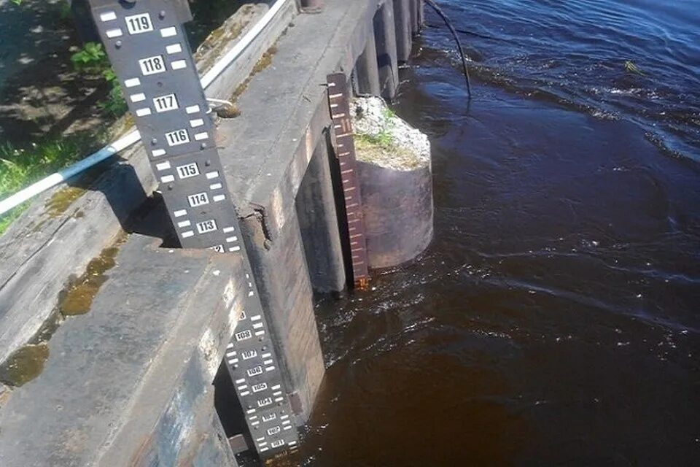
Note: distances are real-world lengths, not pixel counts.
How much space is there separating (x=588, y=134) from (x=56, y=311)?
8730 millimetres

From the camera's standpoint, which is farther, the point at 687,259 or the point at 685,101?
the point at 685,101

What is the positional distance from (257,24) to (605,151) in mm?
5979

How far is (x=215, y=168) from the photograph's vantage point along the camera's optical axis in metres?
3.58

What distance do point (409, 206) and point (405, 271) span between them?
87cm

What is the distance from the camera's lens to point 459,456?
17.5 feet

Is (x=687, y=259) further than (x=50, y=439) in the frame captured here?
Yes

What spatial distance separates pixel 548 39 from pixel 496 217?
23.8ft

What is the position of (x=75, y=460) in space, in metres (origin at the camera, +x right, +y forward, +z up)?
(-1.15, 2.63, -0.95)

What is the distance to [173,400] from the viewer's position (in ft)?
9.75

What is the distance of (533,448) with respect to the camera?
211 inches

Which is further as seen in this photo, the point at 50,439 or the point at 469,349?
the point at 469,349

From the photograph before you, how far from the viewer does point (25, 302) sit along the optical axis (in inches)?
130

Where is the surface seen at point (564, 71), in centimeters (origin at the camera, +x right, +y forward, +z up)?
(417, 1223, 316)

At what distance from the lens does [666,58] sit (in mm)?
12578

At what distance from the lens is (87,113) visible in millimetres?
6859

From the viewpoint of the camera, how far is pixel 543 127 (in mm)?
10203

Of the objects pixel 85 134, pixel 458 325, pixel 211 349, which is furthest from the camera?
pixel 458 325

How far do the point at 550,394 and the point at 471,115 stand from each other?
591 cm

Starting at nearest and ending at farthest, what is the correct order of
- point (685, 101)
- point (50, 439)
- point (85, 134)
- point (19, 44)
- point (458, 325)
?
point (50, 439)
point (85, 134)
point (458, 325)
point (19, 44)
point (685, 101)

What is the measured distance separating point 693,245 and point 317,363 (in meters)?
4.96

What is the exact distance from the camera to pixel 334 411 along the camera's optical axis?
18.6 feet

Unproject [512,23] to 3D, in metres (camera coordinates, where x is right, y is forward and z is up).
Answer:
(3.73, 14.35, 4.80)
